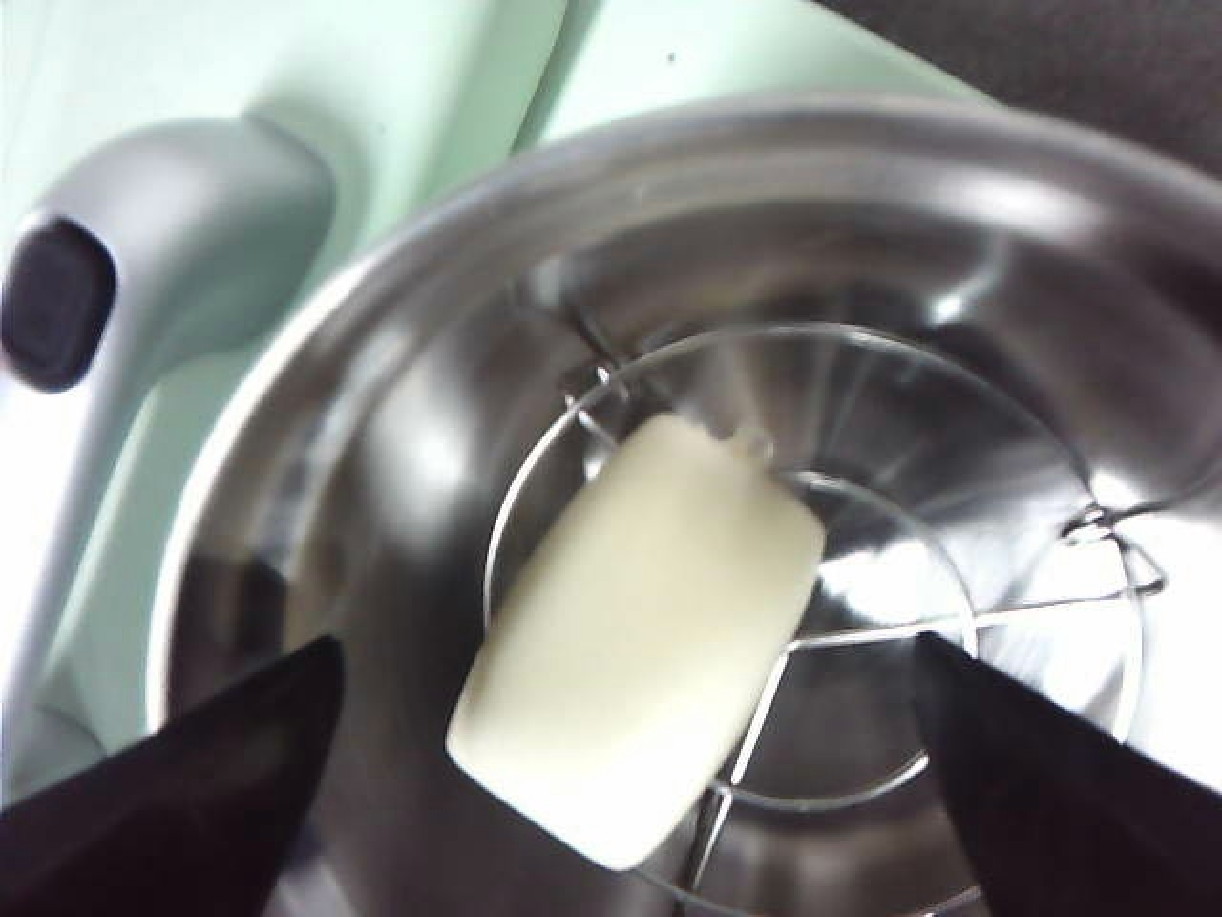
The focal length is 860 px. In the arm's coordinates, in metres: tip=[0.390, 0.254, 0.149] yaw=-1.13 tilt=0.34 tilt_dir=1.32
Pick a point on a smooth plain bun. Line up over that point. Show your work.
Smooth plain bun: at (638, 631)
Spot straight below the gripper: (633, 662)
Gap right in the picture: about 0.003 m
Gap up in the picture: about 0.009 m
Picture right, in the arm's axes = (cos(yaw), sin(yaw)) = (cos(-1.13), sin(-1.13)) = (0.427, -0.904)
Picture up, in the arm's axes = (-sin(yaw), cos(yaw)) = (0.904, 0.427)
Move = gap right * picture right + gap up * picture up = 0.003 * (0.427, -0.904) + 0.009 * (0.904, 0.427) = (0.009, 0.001) m
New position = tip + move = (0.390, 0.254) + (0.009, 0.001) = (0.399, 0.255) m
Distance to move = sqrt(0.009^2 + 0.001^2) = 0.009 m
Lined up before the move (within 0.02 m)? 0.009 < 0.02, so yes
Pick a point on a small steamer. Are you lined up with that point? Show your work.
Small steamer: at (802, 161)
Spot straight below the gripper: (633, 662)
Gap right in the picture: about 0.021 m
Gap up in the picture: about 0.068 m
Picture right, in the arm's axes = (cos(yaw), sin(yaw)) = (cos(-1.13), sin(-1.13)) = (0.427, -0.904)
Picture up, in the arm's axes = (-sin(yaw), cos(yaw)) = (0.904, 0.427)
Move = gap right * picture right + gap up * picture up = 0.021 * (0.427, -0.904) + 0.068 * (0.904, 0.427) = (0.070, 0.010) m
New position = tip + move = (0.390, 0.254) + (0.070, 0.010) = (0.460, 0.264) m
Distance to move = sqrt(0.070^2 + 0.010^2) = 0.071 m
Lined up (within 0.02 m)? 0.071 >= 0.02, so no
